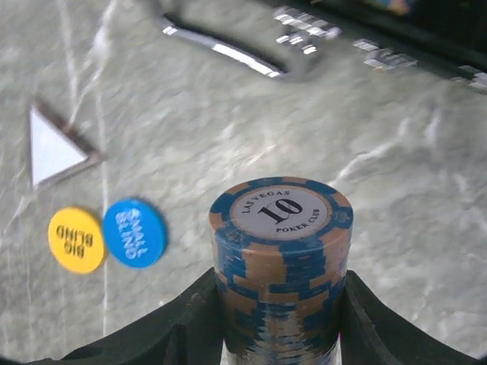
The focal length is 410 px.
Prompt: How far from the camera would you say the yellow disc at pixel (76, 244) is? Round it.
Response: 30 cm

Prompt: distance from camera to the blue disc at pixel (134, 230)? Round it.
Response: 29 cm

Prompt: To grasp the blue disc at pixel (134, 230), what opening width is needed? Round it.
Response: 5 cm

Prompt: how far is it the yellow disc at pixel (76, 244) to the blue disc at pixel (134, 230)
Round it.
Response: 5 cm

